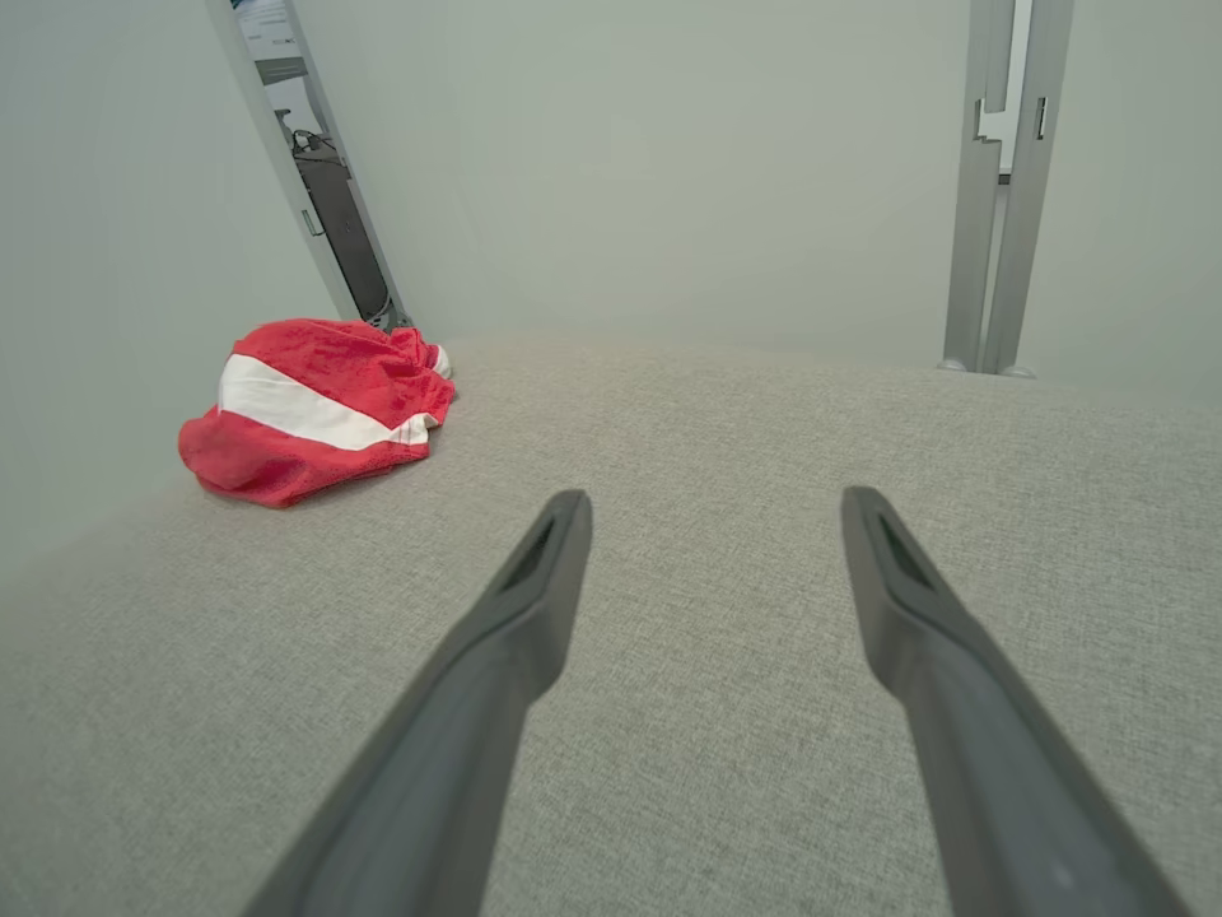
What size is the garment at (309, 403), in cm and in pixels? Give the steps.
True span ≈ 18.8 cm
Endpoints: (178, 448), (445, 357)
Span in the image = sqrt((445 - 178)^2 + (448 - 357)^2) = 282 px
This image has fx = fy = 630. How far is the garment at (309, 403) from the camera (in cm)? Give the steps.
Depth = focal length * true span / span in the image = 630 * 18.8 / 282 = 42.0 cm
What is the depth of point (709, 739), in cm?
21.0
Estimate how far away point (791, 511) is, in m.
0.298
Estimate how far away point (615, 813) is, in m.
0.197
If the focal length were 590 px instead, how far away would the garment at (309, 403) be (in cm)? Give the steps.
Depth = focal length * true span / span in the image = 590 * 18.8 / 282 = 39.3 cm
